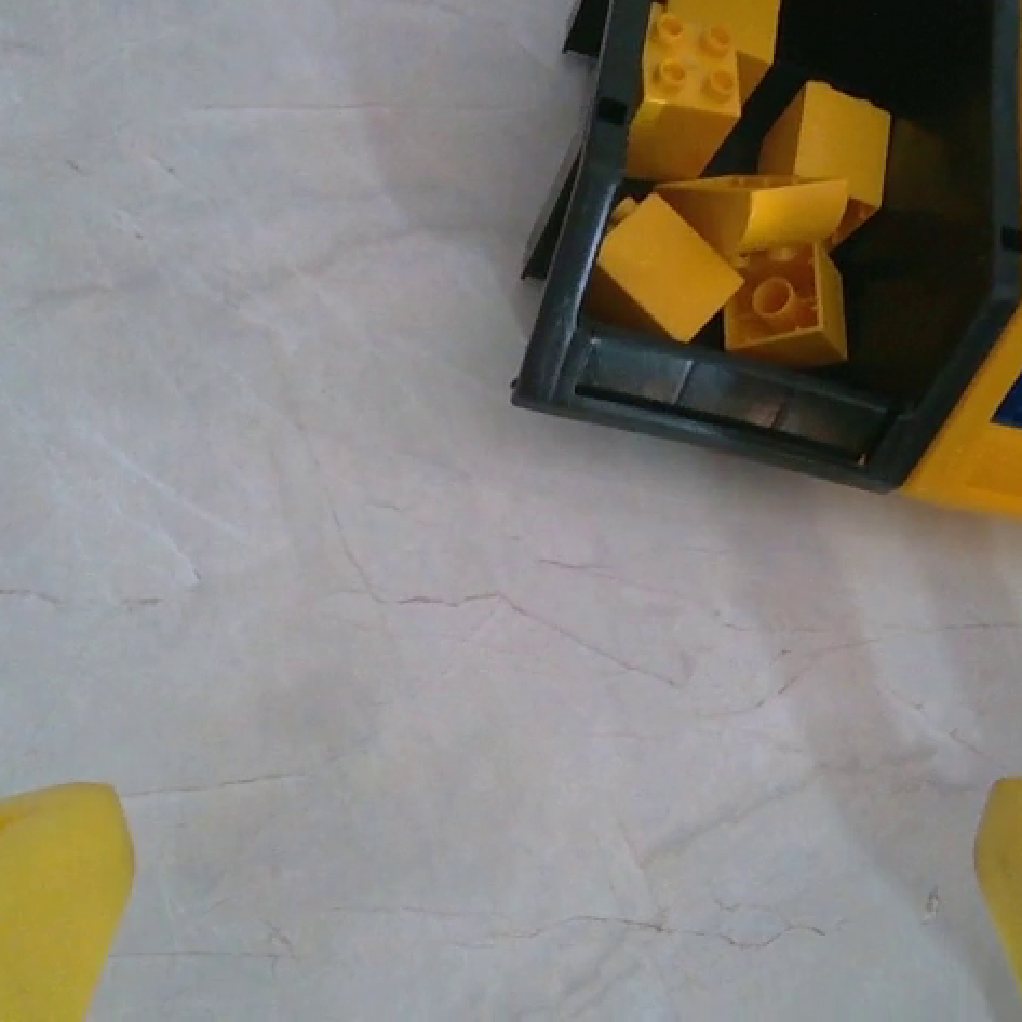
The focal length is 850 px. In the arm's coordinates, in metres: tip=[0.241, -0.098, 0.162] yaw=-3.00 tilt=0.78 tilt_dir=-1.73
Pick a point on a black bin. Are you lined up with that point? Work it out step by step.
Black bin: at (709, 400)
Going straight down, the gripper lands at: (396, 781)
Offset right in the picture ≈ 0.075 m
Offset up in the picture ≈ 0.099 m
Picture right, in the arm's axes = (cos(yaw), sin(yaw)) = (cos(-3.00), sin(-3.00)) = (-0.990, -0.141)
Picture up, in the arm's axes = (-sin(yaw), cos(yaw)) = (0.141, -0.990)
Move = offset right · picture right + offset up · picture up = 0.075 · (-0.990, -0.141) + 0.099 · (0.141, -0.990) = (-0.060, -0.109) m
Goal = tip + move = (0.241, -0.098) + (-0.060, -0.109) = (0.181, -0.207) m
Distance to move = √((-0.060)² + (-0.109)²) = 0.124 m
Lined up (within 0.02 m)? 0.124 ≥ 0.02, so no
